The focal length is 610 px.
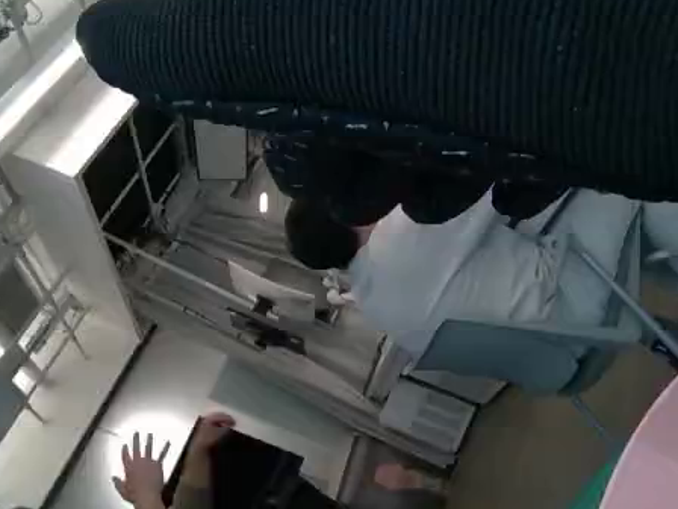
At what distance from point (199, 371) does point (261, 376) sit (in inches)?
18.50

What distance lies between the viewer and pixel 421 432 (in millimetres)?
4131

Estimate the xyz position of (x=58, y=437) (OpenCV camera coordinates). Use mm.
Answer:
(-1957, 1277, 4259)

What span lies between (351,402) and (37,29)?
2.988 m

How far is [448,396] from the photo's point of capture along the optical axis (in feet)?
13.618

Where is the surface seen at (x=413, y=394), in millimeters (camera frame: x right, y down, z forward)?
(523, 975, 4180)

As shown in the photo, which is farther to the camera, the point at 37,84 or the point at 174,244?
the point at 174,244

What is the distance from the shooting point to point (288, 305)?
3.836 metres

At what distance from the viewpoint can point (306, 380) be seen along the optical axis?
4436 millimetres

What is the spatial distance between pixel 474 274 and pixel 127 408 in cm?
376.2

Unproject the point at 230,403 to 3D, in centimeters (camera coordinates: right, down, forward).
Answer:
(-80.1, 111.2, 451.5)

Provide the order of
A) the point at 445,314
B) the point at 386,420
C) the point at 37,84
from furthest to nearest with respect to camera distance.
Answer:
the point at 386,420 > the point at 37,84 > the point at 445,314

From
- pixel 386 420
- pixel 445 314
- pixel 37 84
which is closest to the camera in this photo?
pixel 445 314

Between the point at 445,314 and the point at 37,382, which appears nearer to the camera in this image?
the point at 445,314

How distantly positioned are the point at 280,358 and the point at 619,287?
345.5 centimetres

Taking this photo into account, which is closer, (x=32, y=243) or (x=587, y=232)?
(x=587, y=232)

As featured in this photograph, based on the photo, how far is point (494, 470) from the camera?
10.857ft

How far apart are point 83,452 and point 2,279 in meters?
1.440

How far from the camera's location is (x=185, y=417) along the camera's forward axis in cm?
445.4

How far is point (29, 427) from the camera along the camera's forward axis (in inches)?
168.09

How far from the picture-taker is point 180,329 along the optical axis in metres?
4.716

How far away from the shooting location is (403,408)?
13.704 feet

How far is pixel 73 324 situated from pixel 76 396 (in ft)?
1.739
